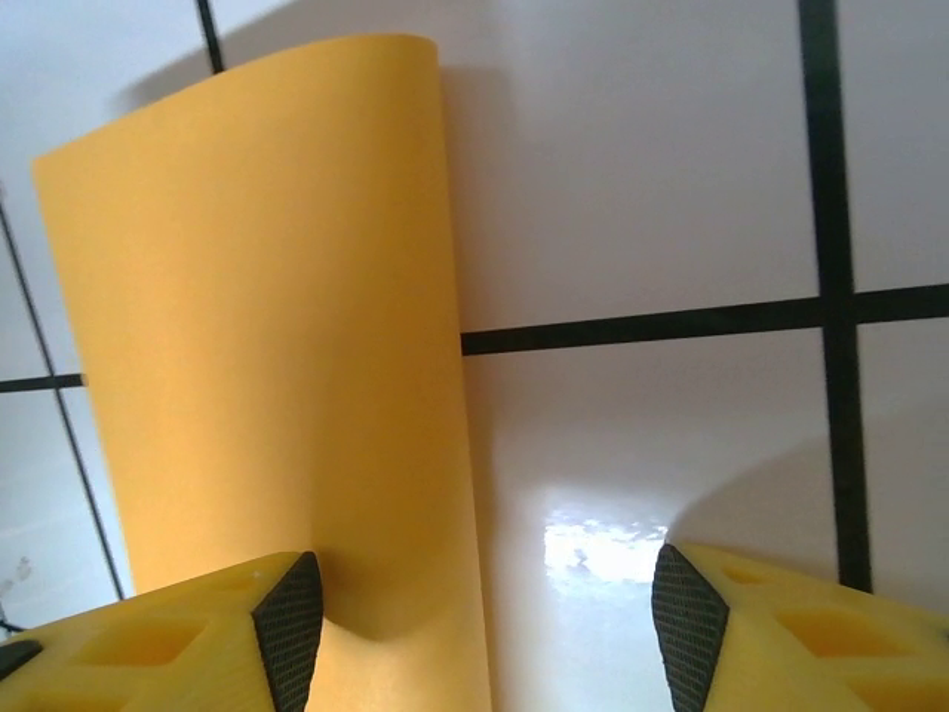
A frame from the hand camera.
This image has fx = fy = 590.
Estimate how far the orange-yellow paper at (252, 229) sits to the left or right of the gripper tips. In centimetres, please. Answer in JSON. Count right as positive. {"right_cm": -3.8}
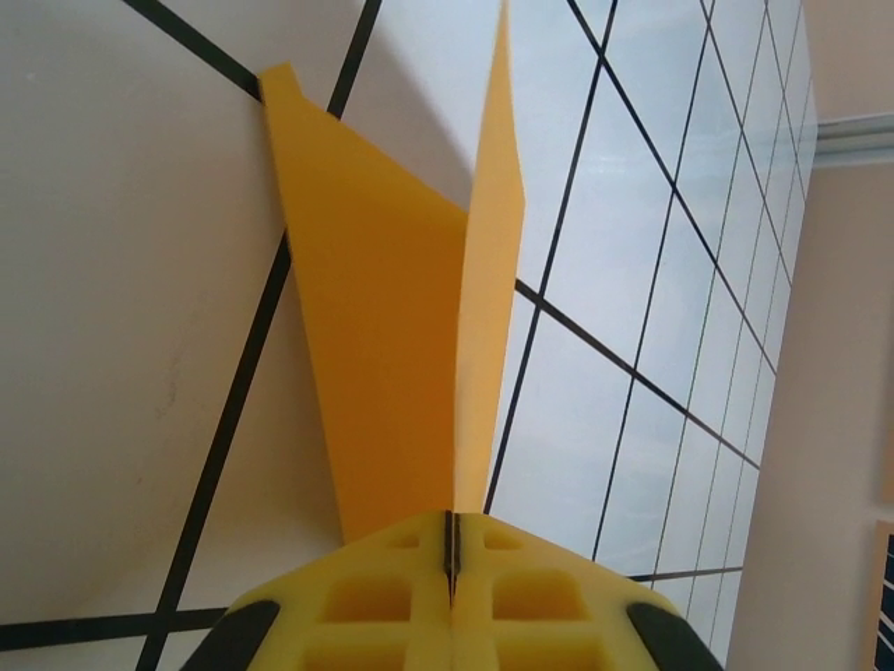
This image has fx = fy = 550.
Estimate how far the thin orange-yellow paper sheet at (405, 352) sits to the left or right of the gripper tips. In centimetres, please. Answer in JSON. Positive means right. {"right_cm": -1.1}
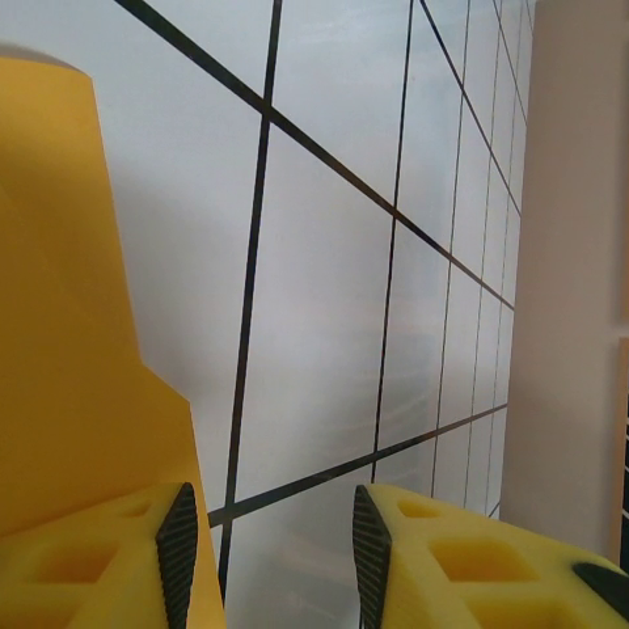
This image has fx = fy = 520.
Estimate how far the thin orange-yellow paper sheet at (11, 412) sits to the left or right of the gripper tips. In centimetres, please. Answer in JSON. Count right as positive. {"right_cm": -3.7}
